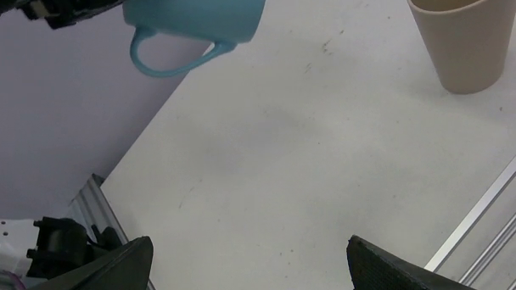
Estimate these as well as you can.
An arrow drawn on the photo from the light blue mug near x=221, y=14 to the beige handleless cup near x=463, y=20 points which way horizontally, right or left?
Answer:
right
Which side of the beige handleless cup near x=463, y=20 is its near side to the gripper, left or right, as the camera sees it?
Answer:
left
